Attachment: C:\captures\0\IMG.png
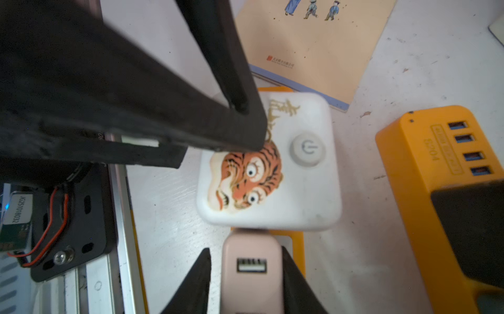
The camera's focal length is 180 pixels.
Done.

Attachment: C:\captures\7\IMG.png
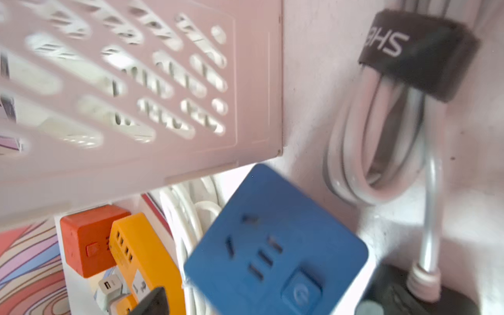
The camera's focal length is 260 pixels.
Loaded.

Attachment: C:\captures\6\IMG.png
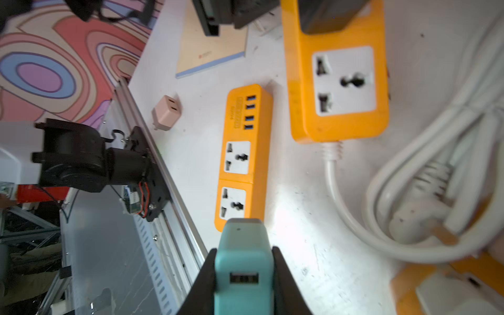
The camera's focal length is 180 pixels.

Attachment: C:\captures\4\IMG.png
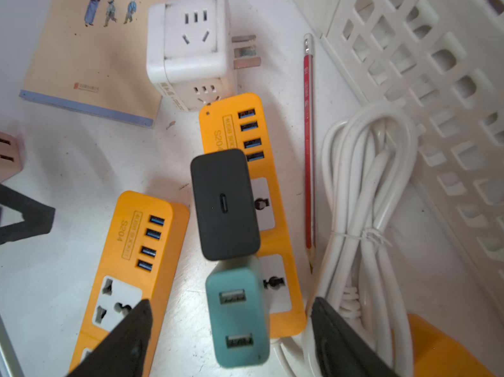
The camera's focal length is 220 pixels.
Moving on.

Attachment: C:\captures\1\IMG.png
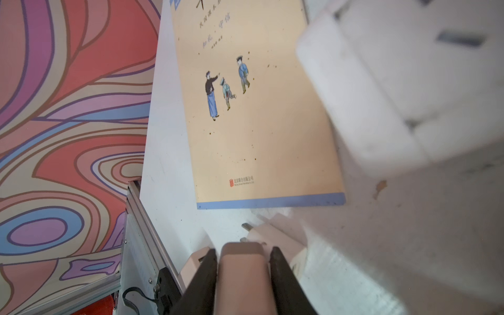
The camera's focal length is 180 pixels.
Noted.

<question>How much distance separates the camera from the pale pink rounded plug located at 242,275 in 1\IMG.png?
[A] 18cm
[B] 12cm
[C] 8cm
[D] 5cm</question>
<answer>C</answer>
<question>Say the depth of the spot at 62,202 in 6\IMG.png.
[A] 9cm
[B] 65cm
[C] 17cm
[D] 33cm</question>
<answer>B</answer>
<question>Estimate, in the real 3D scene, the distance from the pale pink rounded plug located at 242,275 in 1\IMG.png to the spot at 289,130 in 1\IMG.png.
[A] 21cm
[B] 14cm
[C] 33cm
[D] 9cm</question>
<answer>D</answer>
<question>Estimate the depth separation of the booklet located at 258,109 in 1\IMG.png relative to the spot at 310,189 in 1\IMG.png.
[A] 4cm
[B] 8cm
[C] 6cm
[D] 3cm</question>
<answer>D</answer>
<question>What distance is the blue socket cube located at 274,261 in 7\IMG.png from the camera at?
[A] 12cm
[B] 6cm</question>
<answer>A</answer>
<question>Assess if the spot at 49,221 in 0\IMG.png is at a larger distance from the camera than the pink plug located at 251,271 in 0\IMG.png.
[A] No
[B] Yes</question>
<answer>B</answer>
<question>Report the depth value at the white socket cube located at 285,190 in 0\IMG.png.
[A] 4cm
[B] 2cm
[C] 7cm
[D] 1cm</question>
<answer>C</answer>
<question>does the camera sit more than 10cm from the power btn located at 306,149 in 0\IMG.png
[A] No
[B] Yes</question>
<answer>A</answer>
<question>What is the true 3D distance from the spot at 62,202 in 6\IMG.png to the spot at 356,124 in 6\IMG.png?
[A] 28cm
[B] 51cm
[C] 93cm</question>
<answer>C</answer>
